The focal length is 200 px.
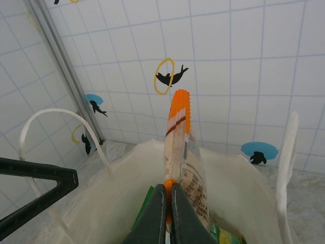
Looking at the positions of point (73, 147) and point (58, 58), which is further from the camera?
point (73, 147)

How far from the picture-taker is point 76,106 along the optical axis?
69.2 cm

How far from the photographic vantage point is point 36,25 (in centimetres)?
54.3

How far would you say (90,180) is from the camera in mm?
591

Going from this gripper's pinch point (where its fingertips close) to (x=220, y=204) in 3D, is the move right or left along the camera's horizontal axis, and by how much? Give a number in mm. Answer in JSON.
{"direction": "right", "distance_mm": 74}

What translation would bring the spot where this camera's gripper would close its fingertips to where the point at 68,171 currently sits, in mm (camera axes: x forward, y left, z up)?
(68, 81, -6)

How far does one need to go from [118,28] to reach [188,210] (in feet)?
1.69

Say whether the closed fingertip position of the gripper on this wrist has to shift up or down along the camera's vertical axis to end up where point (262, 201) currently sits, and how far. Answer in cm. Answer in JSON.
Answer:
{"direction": "down", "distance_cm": 4.3}

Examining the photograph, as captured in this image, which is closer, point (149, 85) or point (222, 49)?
point (222, 49)

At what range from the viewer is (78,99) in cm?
67.0

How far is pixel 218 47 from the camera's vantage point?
0.42 m

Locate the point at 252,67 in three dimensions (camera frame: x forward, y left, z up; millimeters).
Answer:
(418, -185, 116)

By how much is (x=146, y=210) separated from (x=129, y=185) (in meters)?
0.21

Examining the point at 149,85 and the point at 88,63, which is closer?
the point at 149,85

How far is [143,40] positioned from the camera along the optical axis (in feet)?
1.59

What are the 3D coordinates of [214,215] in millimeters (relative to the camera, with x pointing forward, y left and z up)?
(290, -73, -137)

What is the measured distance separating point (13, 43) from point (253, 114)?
629 mm

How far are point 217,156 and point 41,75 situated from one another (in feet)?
1.88

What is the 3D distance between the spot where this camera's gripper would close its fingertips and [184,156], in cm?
2.2

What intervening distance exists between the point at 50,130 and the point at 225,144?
1.742 feet

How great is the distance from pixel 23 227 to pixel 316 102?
2.423 ft

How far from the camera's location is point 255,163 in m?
0.55

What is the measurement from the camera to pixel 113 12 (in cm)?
47.4

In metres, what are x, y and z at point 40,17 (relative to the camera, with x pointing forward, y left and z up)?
(0.532, 0.335, 0.285)

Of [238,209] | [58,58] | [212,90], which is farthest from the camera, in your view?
[58,58]

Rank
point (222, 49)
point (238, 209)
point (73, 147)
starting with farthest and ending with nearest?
point (73, 147), point (222, 49), point (238, 209)

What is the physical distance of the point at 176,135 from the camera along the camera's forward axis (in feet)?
0.36
